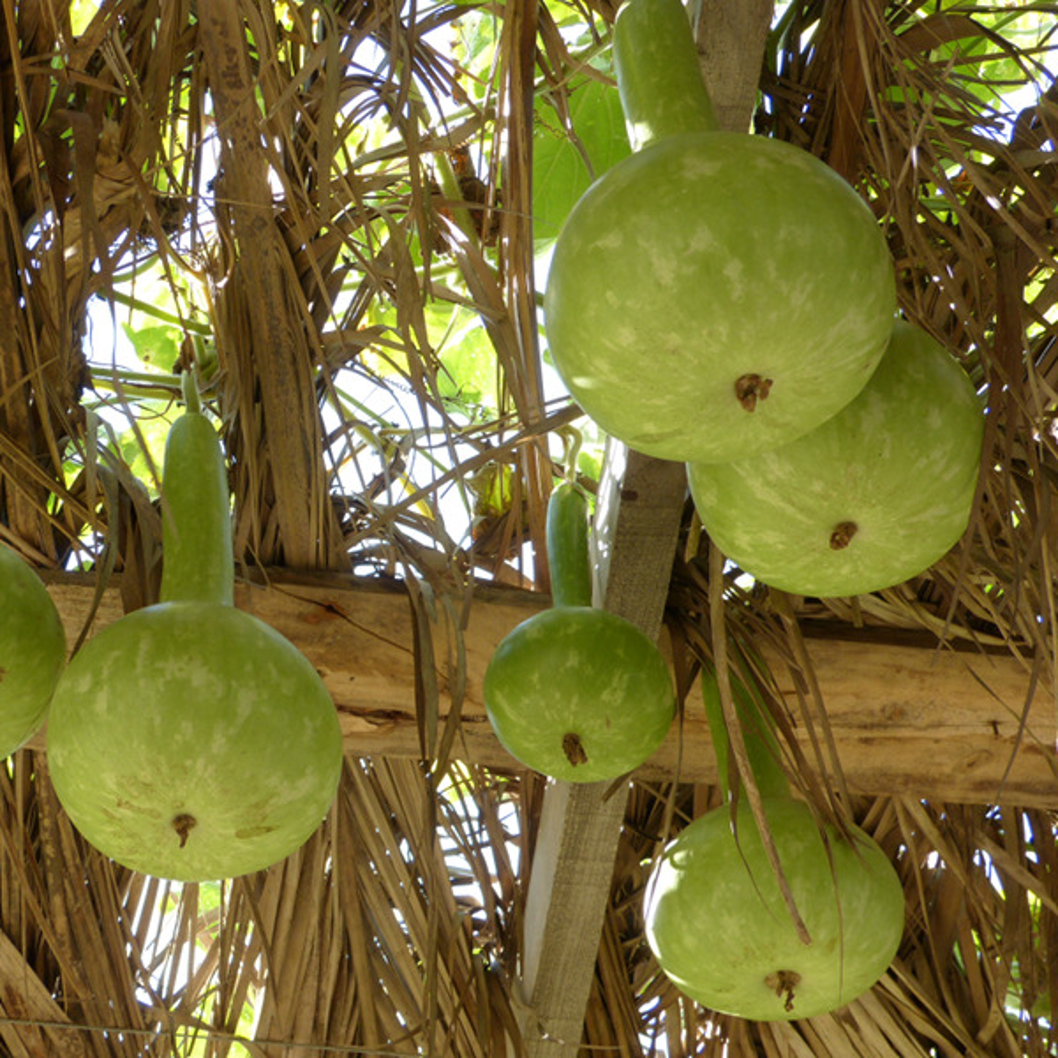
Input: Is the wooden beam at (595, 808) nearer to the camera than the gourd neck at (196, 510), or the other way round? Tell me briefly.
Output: The gourd neck is closer to the camera.
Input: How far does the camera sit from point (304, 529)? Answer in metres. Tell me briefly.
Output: It's 1.6 m away.
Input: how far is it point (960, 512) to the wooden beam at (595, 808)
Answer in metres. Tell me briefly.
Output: Somewhere around 0.5 m.
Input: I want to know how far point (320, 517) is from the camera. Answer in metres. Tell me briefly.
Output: Estimated at 1.6 m.
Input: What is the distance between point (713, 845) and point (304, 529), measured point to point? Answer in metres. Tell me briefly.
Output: roughly 0.4 m
